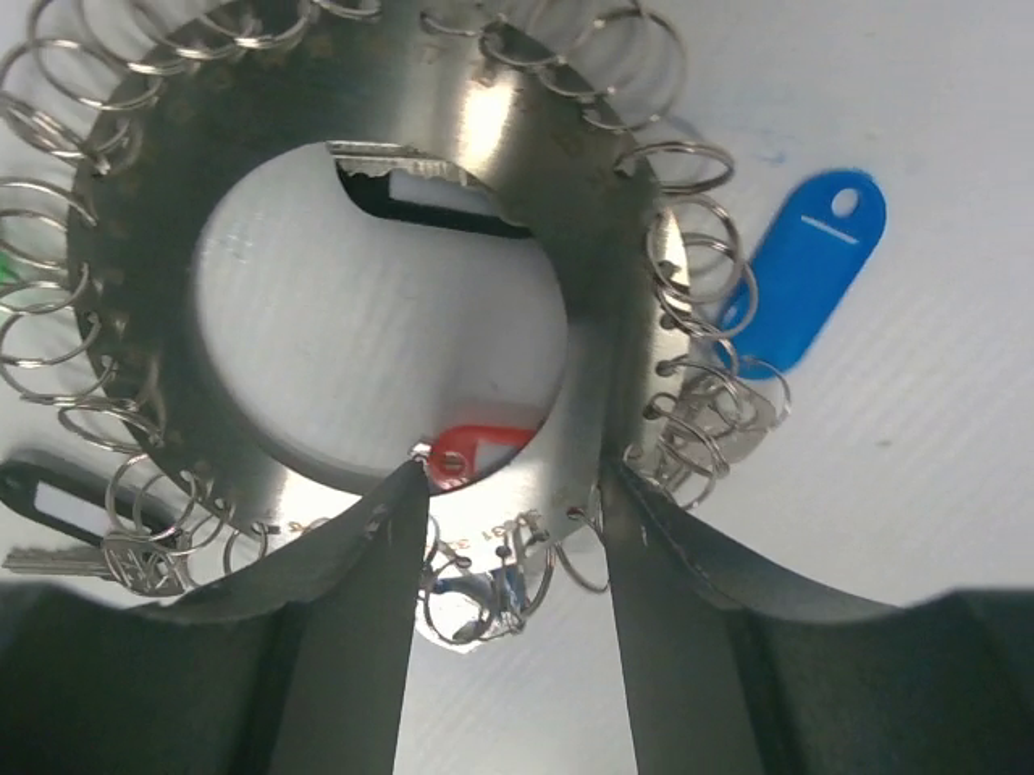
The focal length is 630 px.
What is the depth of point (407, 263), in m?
0.141
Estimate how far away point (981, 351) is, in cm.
14.9
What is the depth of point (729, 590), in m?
0.073
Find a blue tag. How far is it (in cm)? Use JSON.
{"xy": [828, 230], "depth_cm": 13.5}
